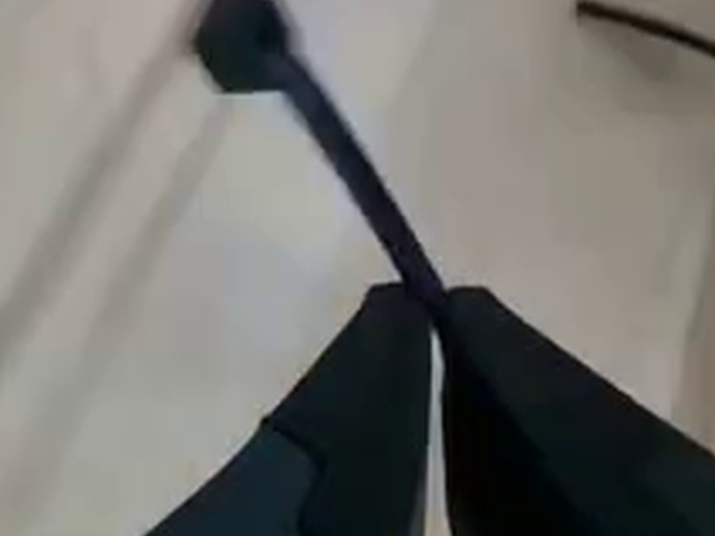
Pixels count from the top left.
i need the depth for point 709,251 -> 14.0 cm
please estimate depth for point 608,268 -> 13.6 cm
quick q: point 15,305 under 30 cm from the cam? -> Yes
From where this photo was taken, how far away is point 443,180? -> 13.6 cm
Say which is nearer to the lens: point 318,318 or point 362,530. -> Point 362,530
Guess how far point 581,203 is from the lens. -> 13.9 cm
How far does point 709,251 sit from point 608,268? -> 1.4 cm
